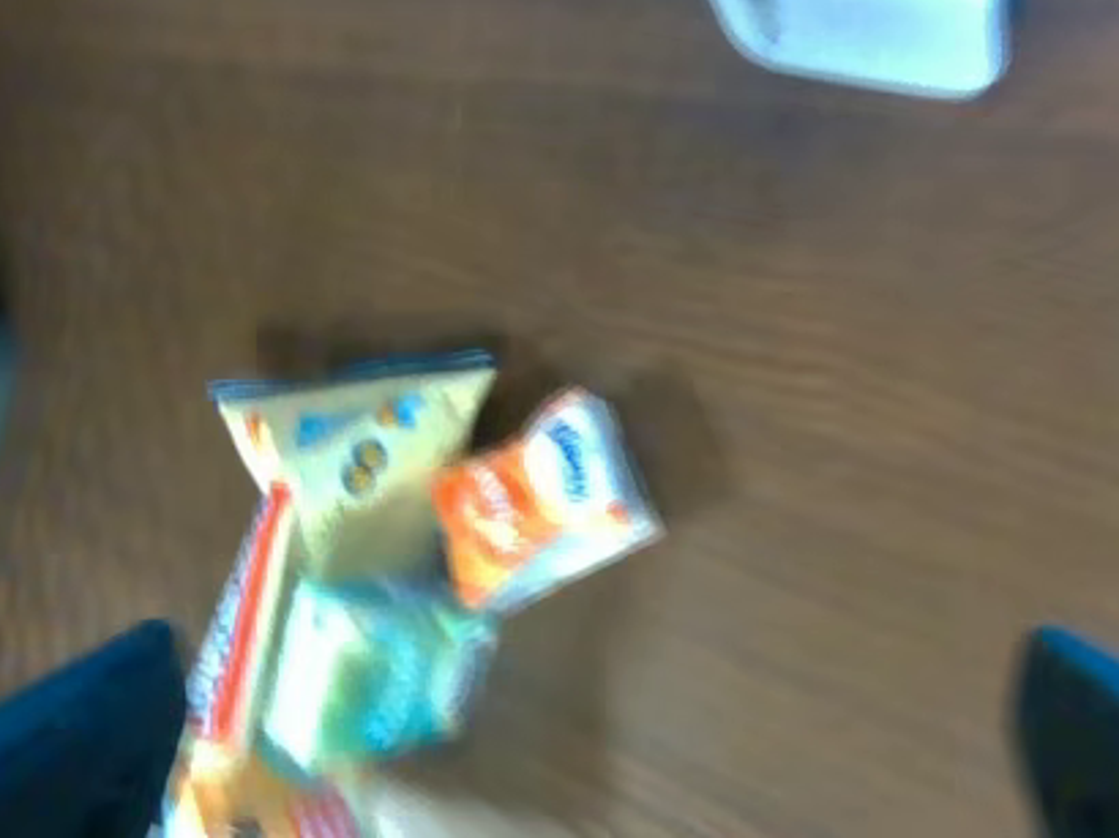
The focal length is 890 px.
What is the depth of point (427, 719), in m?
0.311
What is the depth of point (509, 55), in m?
0.378
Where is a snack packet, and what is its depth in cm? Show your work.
Position in the image: (541, 506)
Opposite edges: (447, 544), (626, 457)
Size in the image = sqrt((626 - 447)^2 + (544 - 457)^2) = 199 px
Physical size ≈ 7.1 cm
Distance = focal length * physical size / size in the image = 890 * 7.1 / 199 = 31.8 cm
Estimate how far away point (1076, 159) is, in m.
0.258
